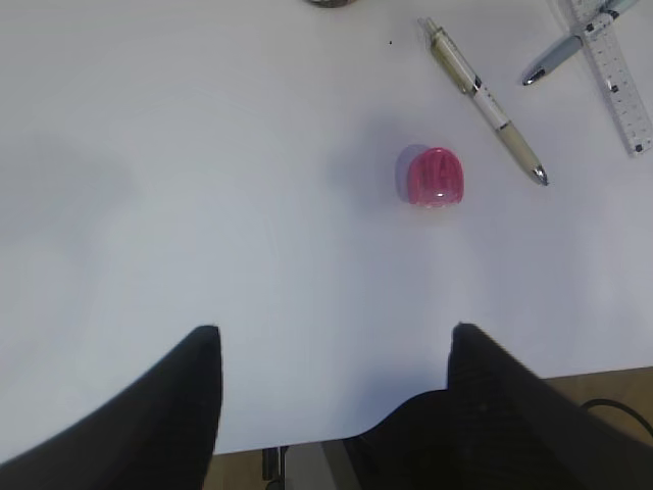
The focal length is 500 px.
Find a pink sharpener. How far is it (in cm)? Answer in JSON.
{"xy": [436, 183], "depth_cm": 34.8}
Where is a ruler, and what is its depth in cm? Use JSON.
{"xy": [615, 81], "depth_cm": 38.8}
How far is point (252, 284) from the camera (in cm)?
33.9
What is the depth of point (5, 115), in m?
0.320
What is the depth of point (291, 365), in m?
0.340
